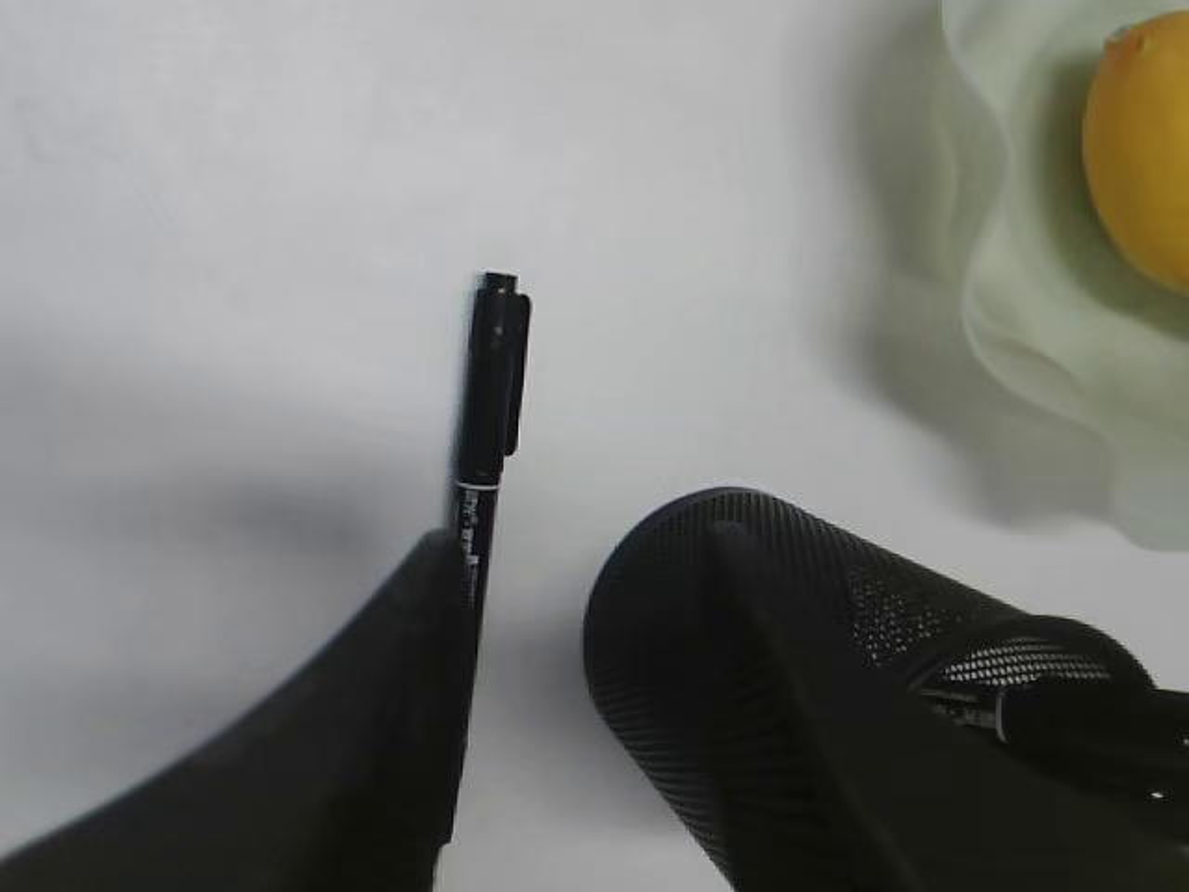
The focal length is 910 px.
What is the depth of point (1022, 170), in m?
0.274
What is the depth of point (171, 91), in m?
0.185
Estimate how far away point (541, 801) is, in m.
0.236
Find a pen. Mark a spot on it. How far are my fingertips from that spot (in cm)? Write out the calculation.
Where the fingertips would meet: at (589, 602), depth ≈ 12.1 cm
Pen: at (489, 428), depth ≈ 20.8 cm
Forward = object depth - fingertip depth = 20.8 - 12.1 = 8.7 cm
Right of the fingertips ≈ -2.4 cm
Down from the fingertips ≈ -2.2 cm
Total distance = sqrt(forward^2 + right^2 + down^2) = sqrt(8.7^2 + (-2.4)^2 + (-2.2)^2) = 9.3 cm
